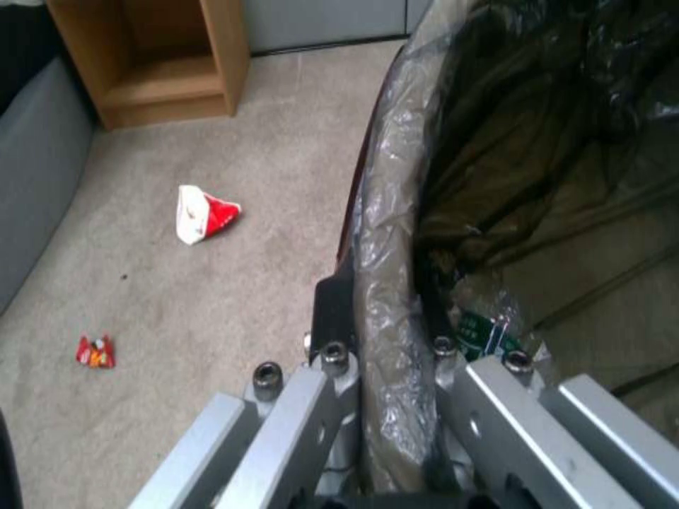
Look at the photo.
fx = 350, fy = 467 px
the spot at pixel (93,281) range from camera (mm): 764
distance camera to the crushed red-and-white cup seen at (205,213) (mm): 801
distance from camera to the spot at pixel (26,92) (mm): 783
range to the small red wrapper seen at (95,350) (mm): 657
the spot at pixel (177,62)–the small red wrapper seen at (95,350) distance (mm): 819
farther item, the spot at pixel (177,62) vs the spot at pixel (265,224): spot at pixel (177,62)
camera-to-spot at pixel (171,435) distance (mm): 577
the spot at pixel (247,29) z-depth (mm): 1258
